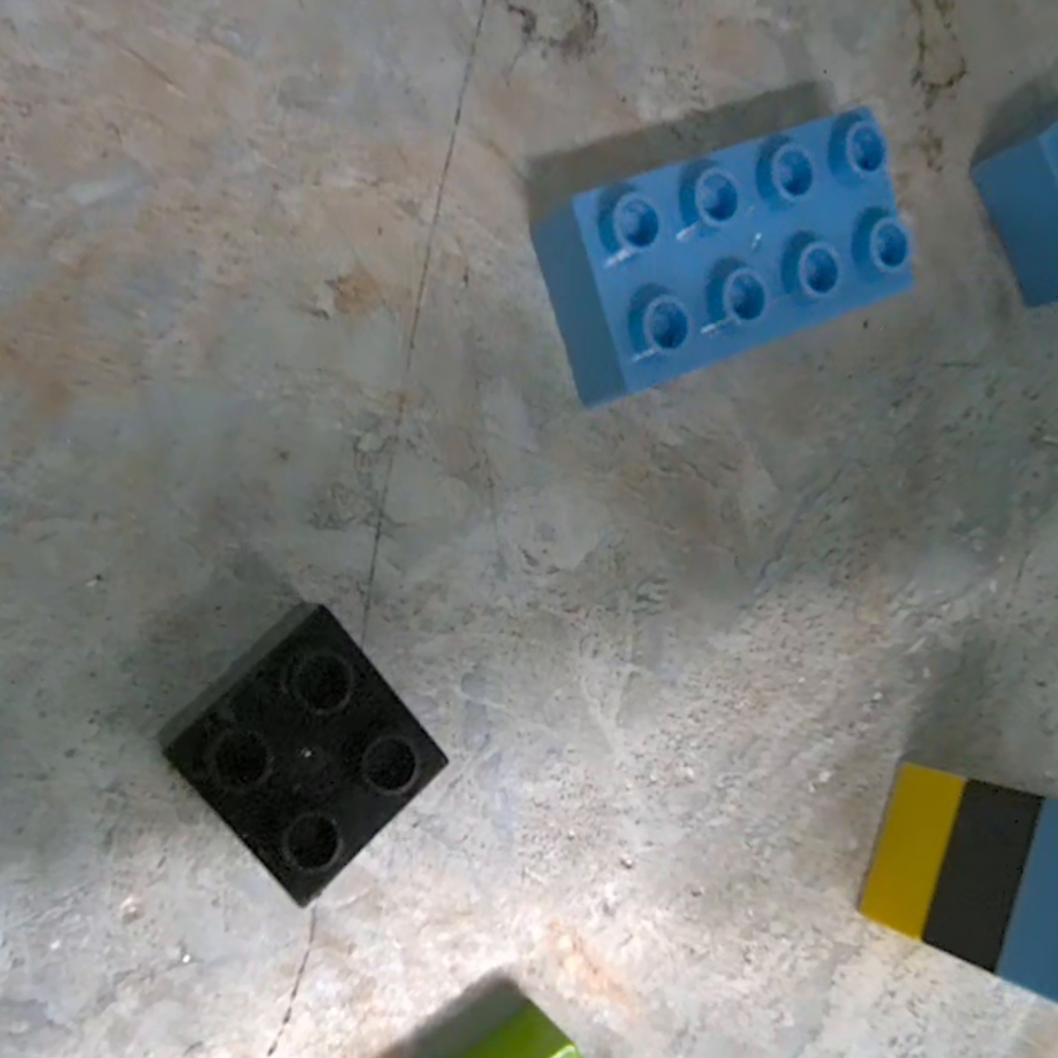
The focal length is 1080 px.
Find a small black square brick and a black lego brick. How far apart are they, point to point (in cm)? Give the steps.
Small black square brick: pixel (296, 746), depth ~ 16.5 cm
Black lego brick: pixel (1004, 812), depth ~ 20.5 cm
Offset in the image plane ~ 12.6 cm
Depth offset = 20.5 - 16.5 = 4.0 cm
Total distance = sqrt(offset in the image plane**2 + depth offset**2) = sqrt(12.6**2 + 4.0**2) = 13.2 cm
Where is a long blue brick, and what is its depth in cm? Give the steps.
Position in the image: (746, 243)
Edge pixels: (555, 309), (895, 203)
Apparent size = sqrt((895 - 555)**2 + (309 - 203)**2) = 356 px
Real size ~ 6.6 cm
Distance from the camera = focal length * real size / apparent size = 1080 * 6.6 / 356 = 20.0 cm
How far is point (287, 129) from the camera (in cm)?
17.9
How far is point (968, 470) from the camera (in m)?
0.23
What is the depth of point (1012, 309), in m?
0.23
